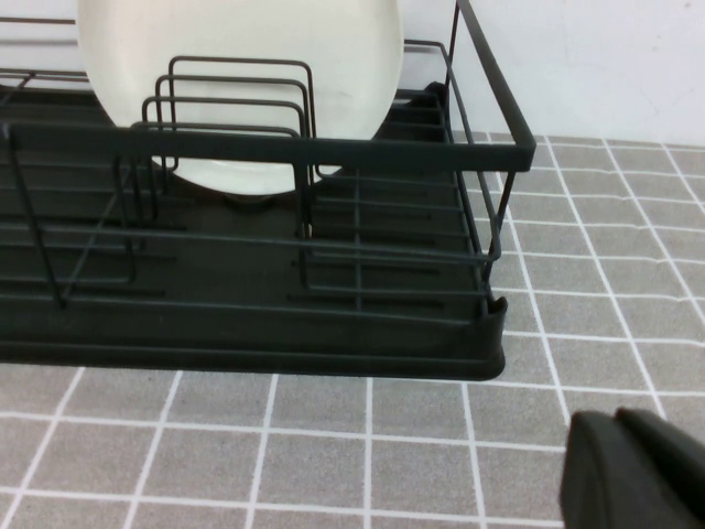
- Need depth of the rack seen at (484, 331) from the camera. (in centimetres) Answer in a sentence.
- The distance between the lens and the rack seen at (484, 331) is 38.9 cm.
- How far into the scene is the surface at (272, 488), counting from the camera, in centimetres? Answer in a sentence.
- The surface at (272, 488) is at a depth of 32.3 cm.
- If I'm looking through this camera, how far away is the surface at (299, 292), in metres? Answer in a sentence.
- The surface at (299, 292) appears at a camera distance of 0.419 m.
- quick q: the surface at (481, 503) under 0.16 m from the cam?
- no
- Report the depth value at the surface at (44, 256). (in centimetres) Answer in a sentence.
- Relative to the camera, the surface at (44, 256) sits at a depth of 35.2 cm.
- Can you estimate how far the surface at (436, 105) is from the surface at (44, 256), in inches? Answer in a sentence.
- The surface at (44, 256) and the surface at (436, 105) are 14.9 in apart.
